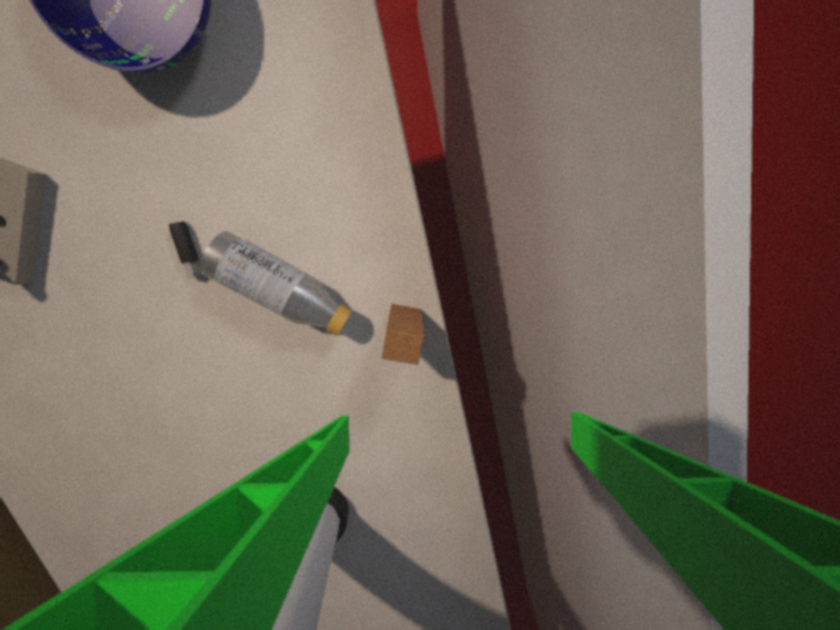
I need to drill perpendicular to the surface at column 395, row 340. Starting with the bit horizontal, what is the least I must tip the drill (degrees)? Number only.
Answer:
89
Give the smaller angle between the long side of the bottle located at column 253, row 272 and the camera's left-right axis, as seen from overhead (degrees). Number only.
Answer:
31
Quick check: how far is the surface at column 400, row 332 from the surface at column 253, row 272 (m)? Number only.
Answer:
0.149
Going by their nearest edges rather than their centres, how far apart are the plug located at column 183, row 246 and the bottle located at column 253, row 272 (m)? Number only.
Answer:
0.017
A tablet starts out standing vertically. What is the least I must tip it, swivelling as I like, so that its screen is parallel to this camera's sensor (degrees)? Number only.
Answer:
74
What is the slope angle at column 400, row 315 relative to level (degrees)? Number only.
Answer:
90
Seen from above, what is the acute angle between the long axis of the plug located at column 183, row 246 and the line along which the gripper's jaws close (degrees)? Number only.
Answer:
81
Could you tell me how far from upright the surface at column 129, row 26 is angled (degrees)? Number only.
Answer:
90
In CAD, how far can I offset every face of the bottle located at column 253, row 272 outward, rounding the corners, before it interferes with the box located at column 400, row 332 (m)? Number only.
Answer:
0.038
